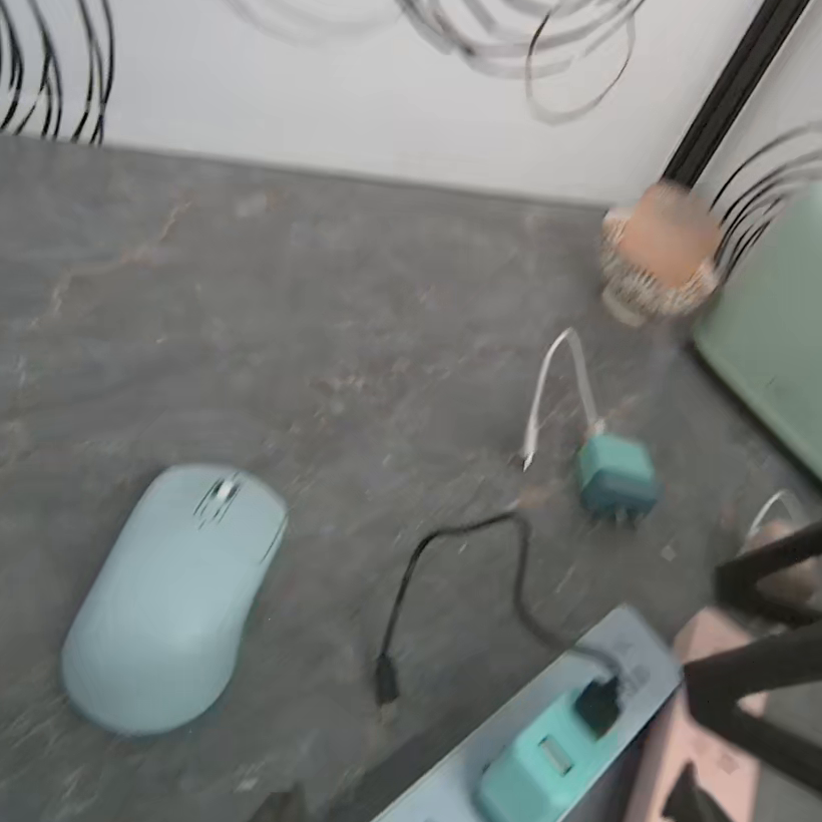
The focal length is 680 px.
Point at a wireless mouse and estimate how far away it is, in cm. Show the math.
Location: (151, 643)
Edges: (103, 564), (240, 633)
Size in the image = √((240 - 103)² + (633 - 564)²) = 153 px
Physical size ≈ 5.5 cm
Depth = focal length · physical size / size in the image = 680 · 5.5 / 153 = 24.4 cm
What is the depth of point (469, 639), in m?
0.327
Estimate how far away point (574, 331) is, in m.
0.555
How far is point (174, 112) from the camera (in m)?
0.509
